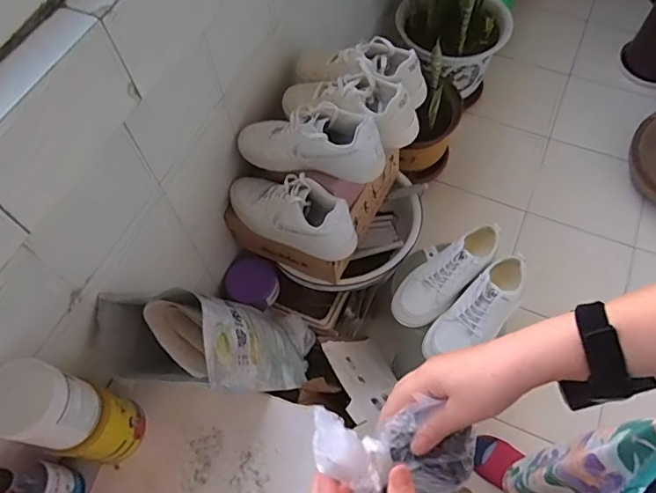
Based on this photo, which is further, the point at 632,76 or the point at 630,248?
the point at 632,76

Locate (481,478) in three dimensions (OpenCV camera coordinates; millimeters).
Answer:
(345, 521, 1143)

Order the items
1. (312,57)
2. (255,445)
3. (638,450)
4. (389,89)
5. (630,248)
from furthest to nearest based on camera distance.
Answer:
(630,248) → (312,57) → (389,89) → (255,445) → (638,450)

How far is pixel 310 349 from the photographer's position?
3.393 ft

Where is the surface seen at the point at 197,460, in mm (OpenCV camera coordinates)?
(-202, 331, 787)

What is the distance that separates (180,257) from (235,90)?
394 mm

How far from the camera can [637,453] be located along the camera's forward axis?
467 mm

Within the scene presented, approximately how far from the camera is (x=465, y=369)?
410mm

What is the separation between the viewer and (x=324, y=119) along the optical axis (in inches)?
34.47

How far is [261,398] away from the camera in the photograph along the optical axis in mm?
823

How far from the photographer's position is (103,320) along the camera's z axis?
77.1 centimetres

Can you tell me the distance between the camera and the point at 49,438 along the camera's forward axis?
0.612 metres

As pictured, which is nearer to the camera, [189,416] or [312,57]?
[189,416]

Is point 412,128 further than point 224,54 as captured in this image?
No

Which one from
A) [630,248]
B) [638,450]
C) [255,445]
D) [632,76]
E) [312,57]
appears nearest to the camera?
[638,450]

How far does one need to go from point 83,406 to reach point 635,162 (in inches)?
64.47

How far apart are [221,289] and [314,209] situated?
1.006 ft

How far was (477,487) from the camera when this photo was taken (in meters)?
1.140

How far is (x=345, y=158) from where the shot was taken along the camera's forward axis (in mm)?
851

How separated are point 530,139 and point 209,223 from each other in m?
1.198

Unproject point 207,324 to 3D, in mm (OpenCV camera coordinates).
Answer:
(-169, 109, 712)

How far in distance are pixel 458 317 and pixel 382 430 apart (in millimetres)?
634

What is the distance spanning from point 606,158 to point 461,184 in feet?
1.780
